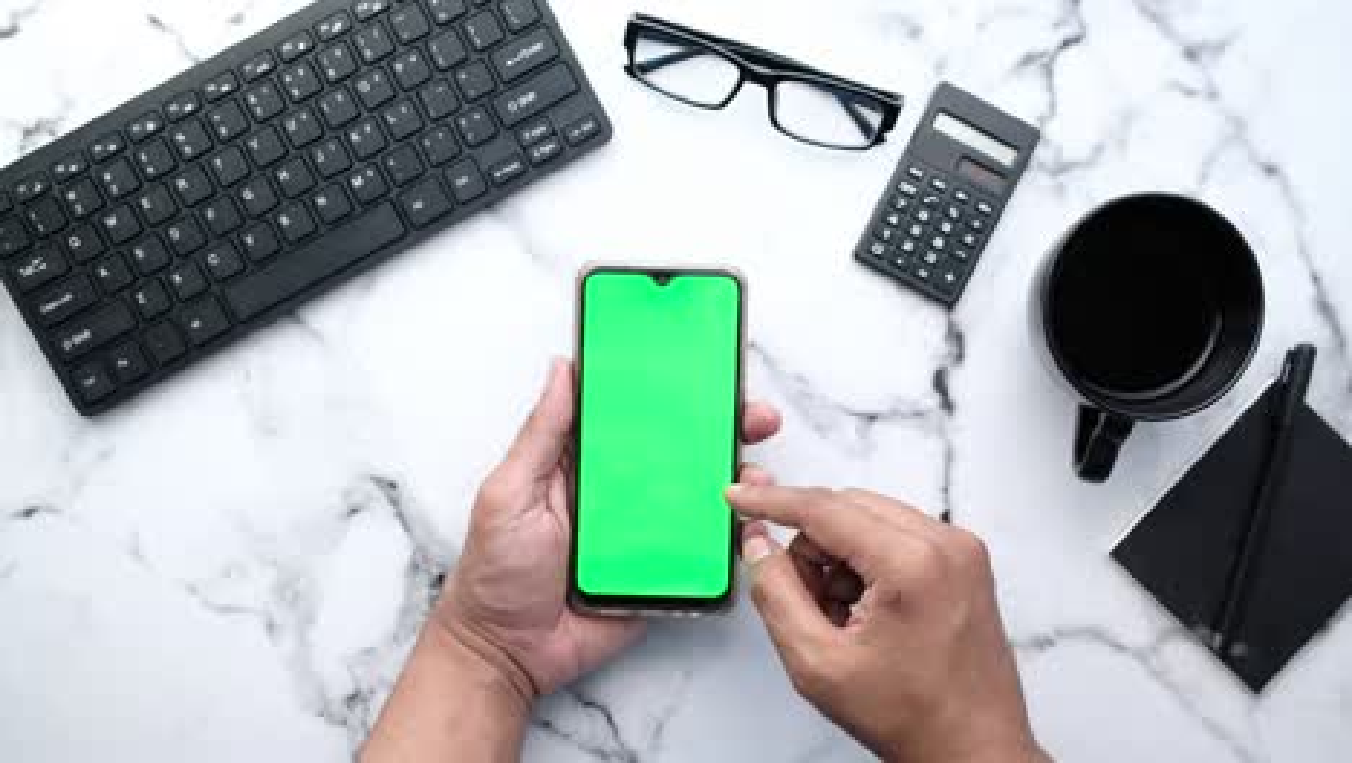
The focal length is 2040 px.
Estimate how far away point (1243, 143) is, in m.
0.96
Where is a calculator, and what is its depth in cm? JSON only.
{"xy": [949, 195], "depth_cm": 95.0}
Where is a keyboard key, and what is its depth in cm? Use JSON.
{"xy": [316, 261], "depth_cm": 93.7}
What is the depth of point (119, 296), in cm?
93.0
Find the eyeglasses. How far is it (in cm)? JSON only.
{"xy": [764, 67], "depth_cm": 94.5}
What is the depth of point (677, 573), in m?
0.93
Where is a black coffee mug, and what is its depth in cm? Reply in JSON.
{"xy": [1148, 316], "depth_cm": 91.6}
